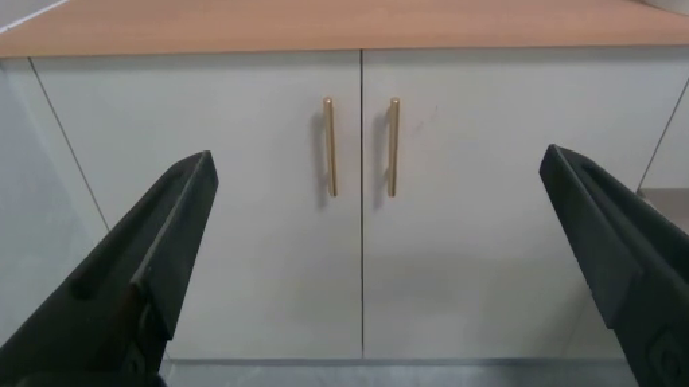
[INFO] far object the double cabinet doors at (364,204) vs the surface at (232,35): The double cabinet doors at (364,204)
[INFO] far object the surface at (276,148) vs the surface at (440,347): The surface at (440,347)
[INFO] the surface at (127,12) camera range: 23 inches
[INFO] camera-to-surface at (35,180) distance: 23 inches
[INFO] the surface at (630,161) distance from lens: 23 inches
